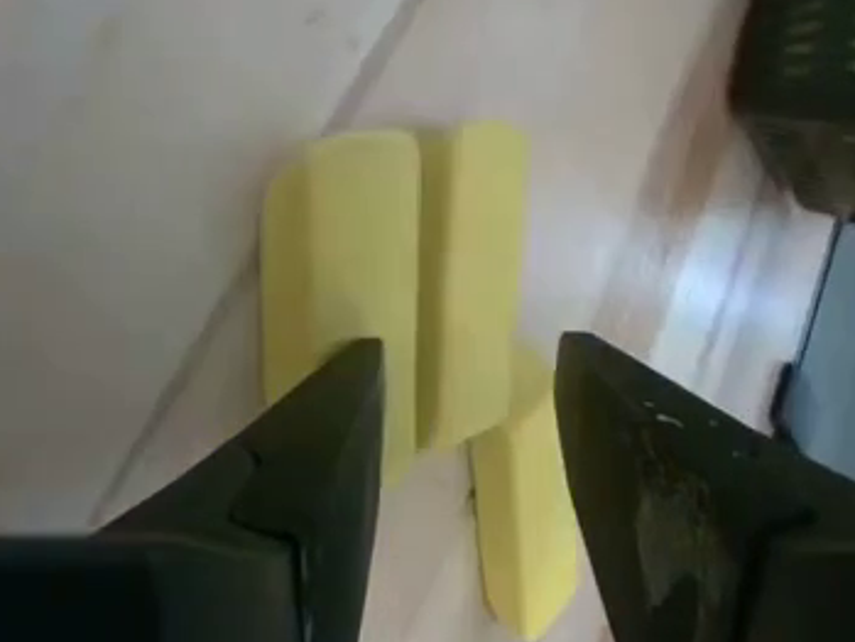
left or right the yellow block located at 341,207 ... Left
